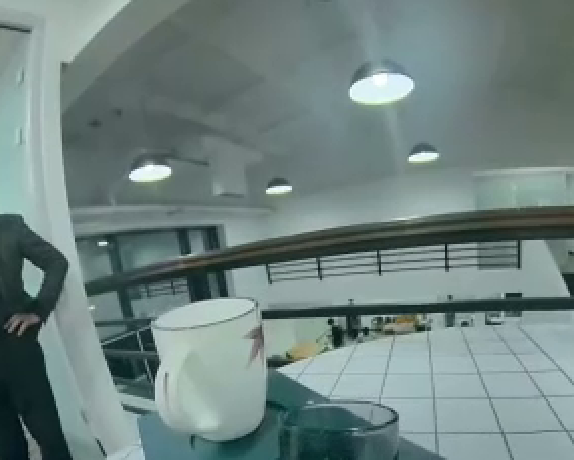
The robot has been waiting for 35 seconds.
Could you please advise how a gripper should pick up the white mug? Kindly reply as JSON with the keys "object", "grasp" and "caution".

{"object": "white mug", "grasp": "Hold it gently by the handle or around the body, keeping it upright.", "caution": "It may contain liquid and could break, so move it slowly and avoid knocking the glass beside it."}

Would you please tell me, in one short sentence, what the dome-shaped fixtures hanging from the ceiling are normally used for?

They are normally used to light up the room.

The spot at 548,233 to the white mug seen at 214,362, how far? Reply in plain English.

Between the spot at 548,233 and the white mug seen at 214,362, the distance is 0.75 meters.

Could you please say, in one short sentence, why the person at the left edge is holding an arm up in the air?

The person's arm isn't up in the air; it is bent, with the hand resting near the hip.

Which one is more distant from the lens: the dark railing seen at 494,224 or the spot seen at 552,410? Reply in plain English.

Of the two, the dark railing seen at 494,224 and the spot seen at 552,410, the farther is the dark railing.

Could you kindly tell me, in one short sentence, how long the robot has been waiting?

The robot has been waiting for 35 seconds.

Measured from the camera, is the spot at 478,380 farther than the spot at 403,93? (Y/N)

N

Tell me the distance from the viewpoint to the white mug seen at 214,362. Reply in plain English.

The white mug seen at 214,362 is at a depth of 0.17 meters.

